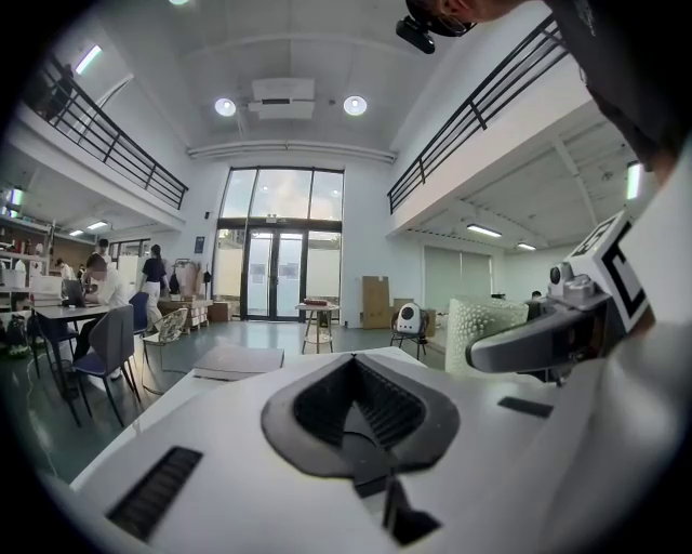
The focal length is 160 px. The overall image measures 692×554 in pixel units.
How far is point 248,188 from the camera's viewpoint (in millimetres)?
3850

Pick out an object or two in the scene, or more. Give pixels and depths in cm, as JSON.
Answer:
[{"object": "cup", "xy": [483, 325], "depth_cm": 9.7}]

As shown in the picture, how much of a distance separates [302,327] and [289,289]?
40.47 inches

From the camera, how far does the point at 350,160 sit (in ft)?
13.755

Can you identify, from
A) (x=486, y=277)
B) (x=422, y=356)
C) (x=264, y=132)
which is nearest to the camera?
(x=422, y=356)

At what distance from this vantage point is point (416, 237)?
14.622 ft

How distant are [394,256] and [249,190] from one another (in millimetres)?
4422

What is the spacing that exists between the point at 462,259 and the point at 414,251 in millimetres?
1991

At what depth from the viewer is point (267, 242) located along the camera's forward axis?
3957 millimetres

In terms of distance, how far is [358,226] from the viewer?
4135mm

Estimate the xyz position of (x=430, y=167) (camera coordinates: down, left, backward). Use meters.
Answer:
(-2.045, -1.563, -2.531)

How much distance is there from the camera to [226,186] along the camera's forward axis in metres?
3.682

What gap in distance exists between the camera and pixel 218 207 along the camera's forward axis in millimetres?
3549

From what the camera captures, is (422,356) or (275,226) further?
(275,226)

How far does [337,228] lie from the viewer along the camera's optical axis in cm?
428.3

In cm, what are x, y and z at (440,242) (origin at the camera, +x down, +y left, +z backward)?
(-103.8, -289.7, -462.8)

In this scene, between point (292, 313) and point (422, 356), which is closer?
point (422, 356)

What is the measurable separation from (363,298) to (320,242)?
1.822 m
